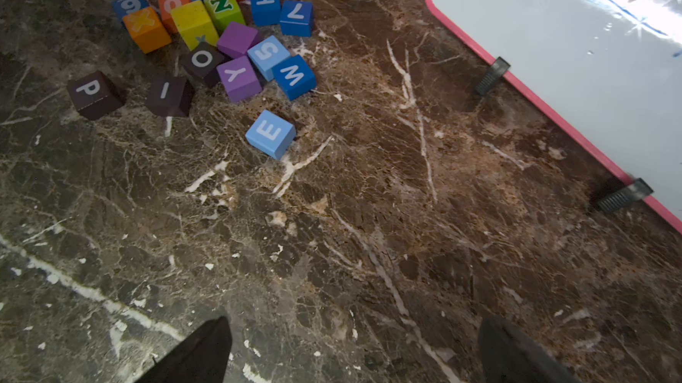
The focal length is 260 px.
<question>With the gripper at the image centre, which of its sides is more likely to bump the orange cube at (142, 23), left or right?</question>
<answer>left</answer>
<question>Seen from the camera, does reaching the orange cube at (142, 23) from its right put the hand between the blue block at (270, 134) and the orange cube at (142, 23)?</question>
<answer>yes</answer>
